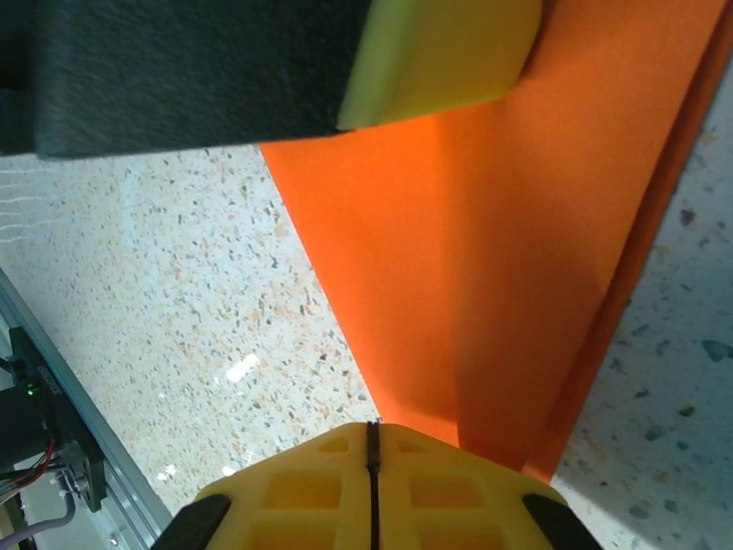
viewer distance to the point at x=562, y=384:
3.3in
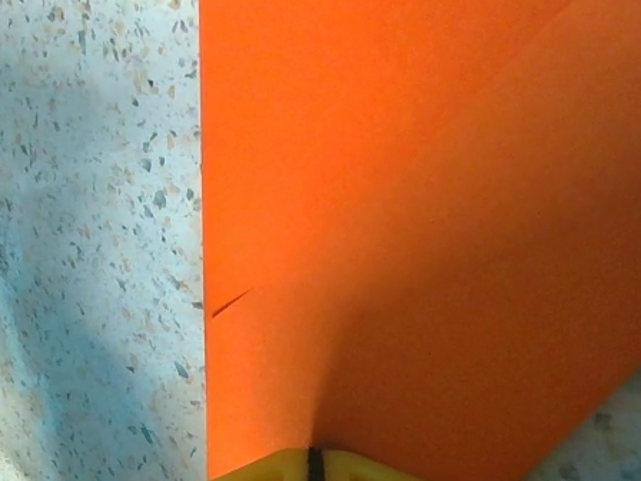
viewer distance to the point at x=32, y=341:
6.3in
